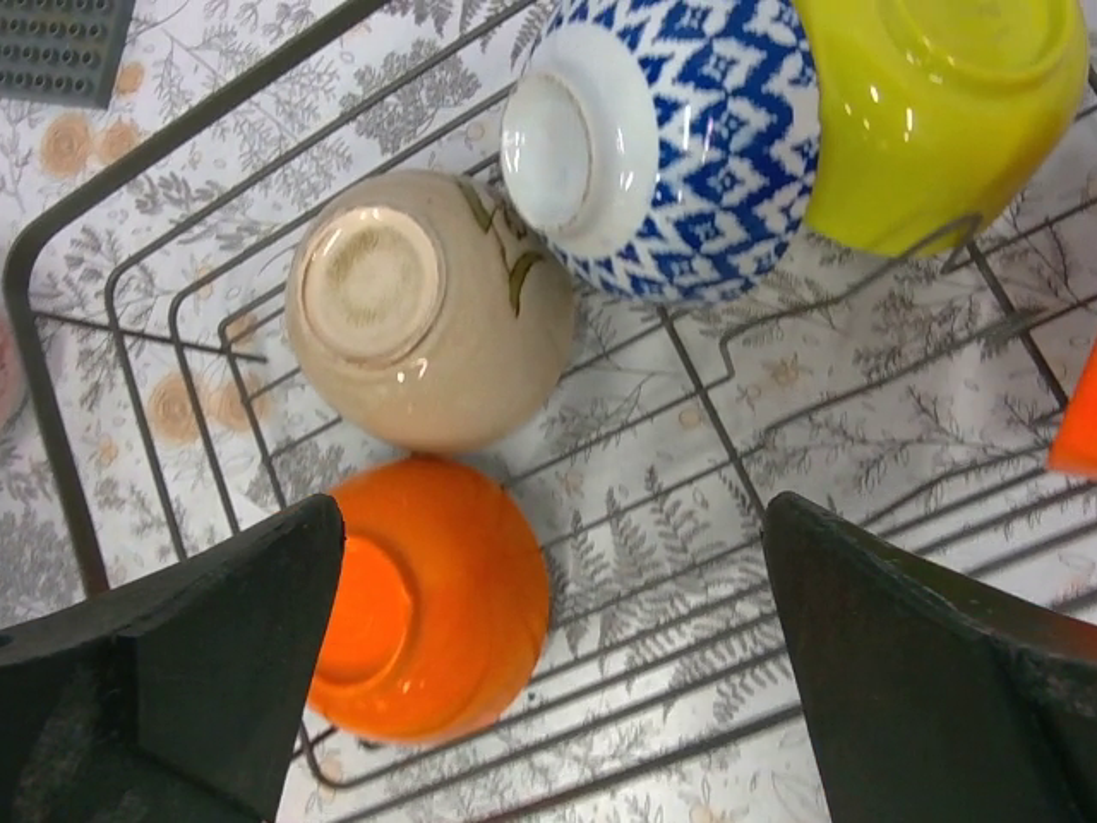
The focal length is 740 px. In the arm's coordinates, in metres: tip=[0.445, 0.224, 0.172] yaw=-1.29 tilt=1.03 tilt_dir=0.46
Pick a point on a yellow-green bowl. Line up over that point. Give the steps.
Yellow-green bowl: at (955, 76)
Where the gripper would land: (674, 512)
Offset right in the image ≈ 0.094 m
Offset up in the image ≈ 0.116 m
Image right, in the arm's axes = (cos(yaw), sin(yaw)) = (cos(-1.29), sin(-1.29)) = (0.277, -0.961)
Image up, in the arm's axes = (-sin(yaw), cos(yaw)) = (0.961, 0.277)
Move = offset right × image right + offset up × image up = 0.094 × (0.277, -0.961) + 0.116 × (0.961, 0.277) = (0.138, -0.058) m
Goal = tip + move = (0.445, 0.224) + (0.138, -0.058) = (0.583, 0.166) m
Distance to move = √(0.138² + (-0.058)²) = 0.150 m
Lined up already (within 0.02 m)? 0.150 ≥ 0.02, so no
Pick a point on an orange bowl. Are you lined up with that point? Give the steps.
Orange bowl: at (439, 609)
Where the gripper would land: (674, 512)
Offset right in the image ≈ -0.071 m
Offset up in the image ≈ -0.033 m
Image right, in the arm's axes = (cos(yaw), sin(yaw)) = (cos(-1.29), sin(-1.29)) = (0.277, -0.961)
Image up, in the arm's axes = (-sin(yaw), cos(yaw)) = (0.961, 0.277)
Move = offset right × image right + offset up × image up = -0.071 × (0.277, -0.961) + (-0.033) × (0.961, 0.277) = (-0.051, 0.059) m
Goal = tip + move = (0.445, 0.224) + (-0.051, 0.059) = (0.394, 0.283) m
Distance to move = √((-0.051)² + 0.059²) = 0.078 m
Lined up (within 0.02 m)? 0.078 ≥ 0.02, so no
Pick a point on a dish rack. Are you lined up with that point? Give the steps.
Dish rack: at (707, 647)
Where the gripper would land: (674, 512)
Offset right in the image ≈ 0.011 m
Offset up in the image ≈ -0.054 m
Image right, in the arm's axes = (cos(yaw), sin(yaw)) = (cos(-1.29), sin(-1.29)) = (0.277, -0.961)
Image up, in the arm's axes = (-sin(yaw), cos(yaw)) = (0.961, 0.277)
Move = offset right × image right + offset up × image up = 0.011 × (0.277, -0.961) + (-0.054) × (0.961, 0.277) = (-0.049, -0.026) m
Goal = tip + move = (0.445, 0.224) + (-0.049, -0.026) = (0.396, 0.198) m
Distance to move = √((-0.049)² + (-0.026)²) = 0.055 m
Lined up (within 0.02 m)? 0.055 ≥ 0.02, so no
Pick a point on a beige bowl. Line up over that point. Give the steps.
Beige bowl: at (429, 292)
Where the gripper would land: (674, 512)
Offset right in the image ≈ -0.068 m
Offset up in the image ≈ 0.075 m
Image right, in the arm's axes = (cos(yaw), sin(yaw)) = (cos(-1.29), sin(-1.29)) = (0.277, -0.961)
Image up, in the arm's axes = (-sin(yaw), cos(yaw)) = (0.961, 0.277)
Move = offset right × image right + offset up × image up = -0.068 × (0.277, -0.961) + 0.075 × (0.961, 0.277) = (0.053, 0.086) m
Goal = tip + move = (0.445, 0.224) + (0.053, 0.086) = (0.498, 0.310) m
Distance to move = √(0.053² + 0.086²) = 0.101 m
Lined up already (within 0.02 m)? 0.101 ≥ 0.02, so no
